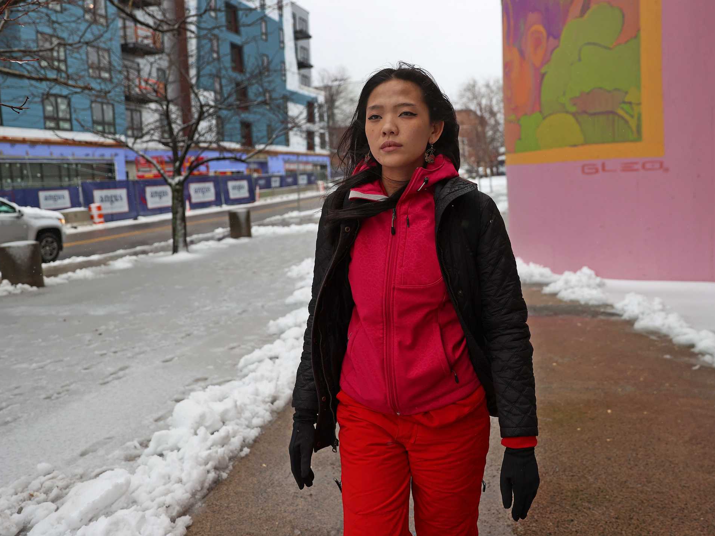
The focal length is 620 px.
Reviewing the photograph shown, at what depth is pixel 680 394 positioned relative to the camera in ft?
14.8

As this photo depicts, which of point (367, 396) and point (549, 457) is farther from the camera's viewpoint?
point (549, 457)

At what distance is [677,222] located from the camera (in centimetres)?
783

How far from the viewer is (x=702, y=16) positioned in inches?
289

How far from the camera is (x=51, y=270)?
501 inches

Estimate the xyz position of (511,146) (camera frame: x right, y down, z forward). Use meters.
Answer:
(2.54, -2.02, 10.21)

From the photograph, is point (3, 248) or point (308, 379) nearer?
point (308, 379)

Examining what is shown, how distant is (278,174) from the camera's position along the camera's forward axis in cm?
4514

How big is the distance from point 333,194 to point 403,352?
2.13ft

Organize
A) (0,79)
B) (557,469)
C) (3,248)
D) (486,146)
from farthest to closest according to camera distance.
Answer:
(486,146) > (0,79) > (3,248) > (557,469)

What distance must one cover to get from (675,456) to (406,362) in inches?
98.8

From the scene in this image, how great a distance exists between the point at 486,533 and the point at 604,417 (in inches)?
64.5

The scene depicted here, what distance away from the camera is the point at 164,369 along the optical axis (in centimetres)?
570

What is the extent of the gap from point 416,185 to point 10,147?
30288 millimetres

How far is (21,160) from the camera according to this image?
92.0ft

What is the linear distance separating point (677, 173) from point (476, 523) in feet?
22.9

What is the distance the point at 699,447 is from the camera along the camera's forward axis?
371 centimetres

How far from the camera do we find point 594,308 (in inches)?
285

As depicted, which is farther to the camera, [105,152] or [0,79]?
[105,152]

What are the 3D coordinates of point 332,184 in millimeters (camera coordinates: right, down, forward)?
(-103, -343, 2533)

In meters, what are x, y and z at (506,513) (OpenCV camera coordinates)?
(0.77, 1.26, 3.16)

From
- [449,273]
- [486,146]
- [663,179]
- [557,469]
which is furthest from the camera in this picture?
[486,146]

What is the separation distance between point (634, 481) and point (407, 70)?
2.58 meters
